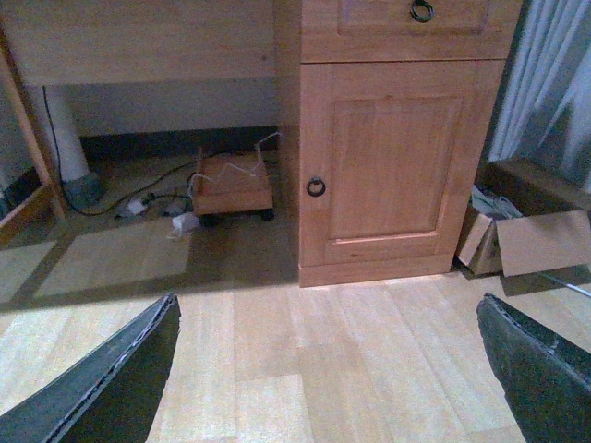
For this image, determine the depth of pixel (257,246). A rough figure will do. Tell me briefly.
Its depth is about 44 inches.

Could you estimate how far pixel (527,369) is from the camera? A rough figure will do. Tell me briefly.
Estimated at 3 inches.

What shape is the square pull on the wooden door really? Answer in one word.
Round

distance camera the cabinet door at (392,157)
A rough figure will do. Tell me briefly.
That's 31 inches.

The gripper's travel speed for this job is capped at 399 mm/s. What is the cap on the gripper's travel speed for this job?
399 mm/s

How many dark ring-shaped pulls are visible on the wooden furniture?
There are two dark ring-shaped pulls.

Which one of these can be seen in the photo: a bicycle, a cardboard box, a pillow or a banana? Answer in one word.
Box

